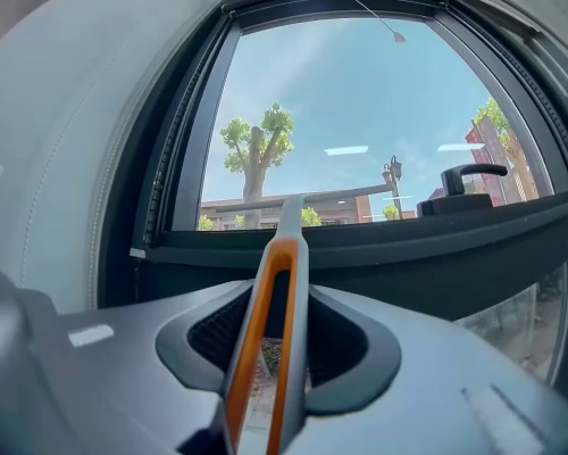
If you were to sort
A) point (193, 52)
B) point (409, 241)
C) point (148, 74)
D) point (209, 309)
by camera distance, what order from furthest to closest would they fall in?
point (193, 52)
point (148, 74)
point (409, 241)
point (209, 309)

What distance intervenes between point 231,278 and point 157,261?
9.9 centimetres

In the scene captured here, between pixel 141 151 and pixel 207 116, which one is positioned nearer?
pixel 141 151

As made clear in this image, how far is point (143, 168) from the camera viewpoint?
20.6 cm

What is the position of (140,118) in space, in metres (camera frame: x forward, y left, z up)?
(0.200, 0.241, 0.170)

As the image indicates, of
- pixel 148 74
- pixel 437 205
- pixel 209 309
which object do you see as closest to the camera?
pixel 209 309

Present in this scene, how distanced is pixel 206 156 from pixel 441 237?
0.360m

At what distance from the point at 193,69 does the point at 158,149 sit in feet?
0.679

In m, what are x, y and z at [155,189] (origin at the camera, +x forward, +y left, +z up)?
(0.201, 0.178, 0.047)

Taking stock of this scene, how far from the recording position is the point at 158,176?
0.205m

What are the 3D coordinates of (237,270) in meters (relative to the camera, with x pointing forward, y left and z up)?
(0.163, 0.044, -0.042)

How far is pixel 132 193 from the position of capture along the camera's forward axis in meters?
0.193

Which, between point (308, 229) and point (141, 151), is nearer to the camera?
point (308, 229)

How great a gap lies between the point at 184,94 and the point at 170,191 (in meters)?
0.185

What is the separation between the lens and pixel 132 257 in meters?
0.192

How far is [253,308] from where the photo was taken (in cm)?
9.3

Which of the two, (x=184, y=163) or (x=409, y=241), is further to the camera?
(x=184, y=163)

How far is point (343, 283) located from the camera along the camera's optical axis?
0.471 feet

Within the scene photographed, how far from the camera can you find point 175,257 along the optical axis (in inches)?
6.88

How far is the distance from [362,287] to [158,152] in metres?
0.308

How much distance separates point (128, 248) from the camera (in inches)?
7.43

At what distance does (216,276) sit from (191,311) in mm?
112

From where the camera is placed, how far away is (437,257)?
0.125 meters
